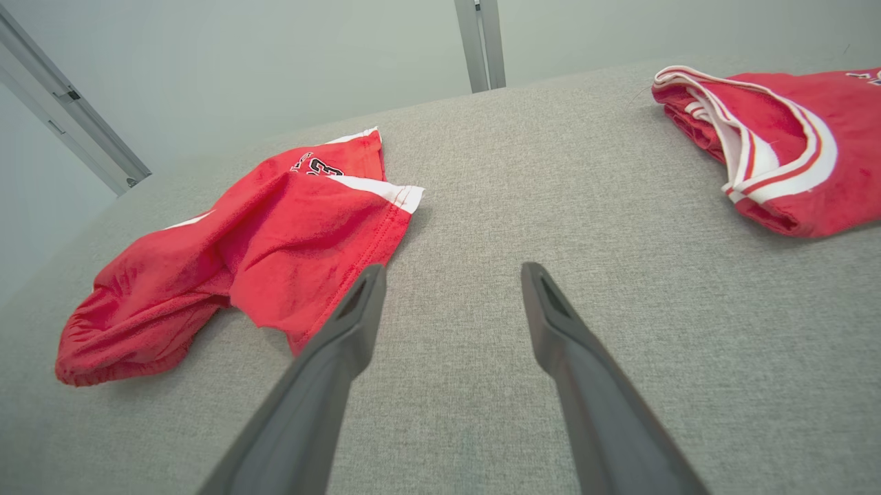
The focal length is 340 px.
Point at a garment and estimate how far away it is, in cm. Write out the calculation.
Position in the image: (270, 255)
Endpoints: (75, 384), (394, 185)
Apparent span = √((394 − 75)² + (384 − 185)²) = 376 px
Actual span ≈ 24.9 cm
Depth = focal length × actual span / apparent span = 340 × 24.9 / 376 = 22.5 cm
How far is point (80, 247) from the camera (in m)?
0.425
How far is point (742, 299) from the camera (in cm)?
17.4
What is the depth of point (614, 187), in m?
0.245
